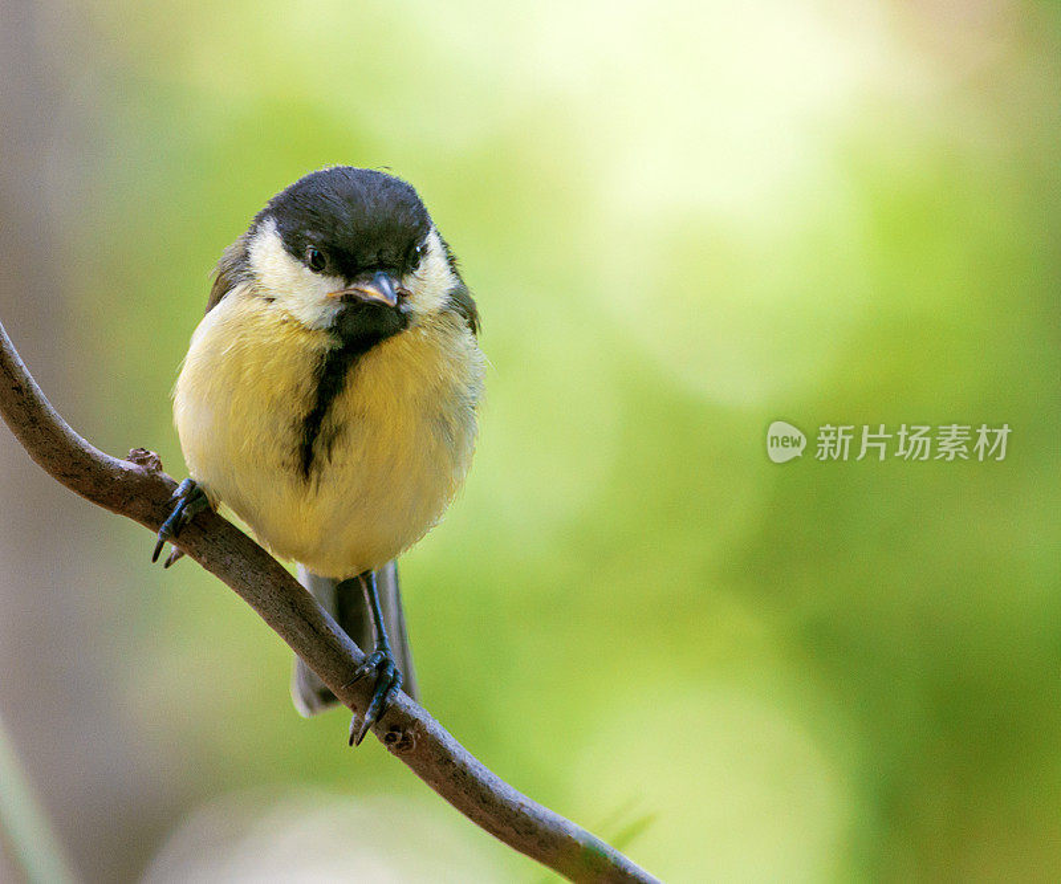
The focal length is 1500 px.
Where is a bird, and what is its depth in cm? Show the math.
Position in the image: (336, 400)
Opposite edges: (336, 166), (352, 742)
Span in pixels = sqrt((352 - 336)**2 + (742 - 166)**2) = 576 px
Physical span ~ 10.9 cm
Depth = focal length * physical span / span in pixels = 1500 * 10.9 / 576 = 28.4 cm
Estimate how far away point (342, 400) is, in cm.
27.9
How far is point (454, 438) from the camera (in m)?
0.296
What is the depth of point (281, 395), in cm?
27.9
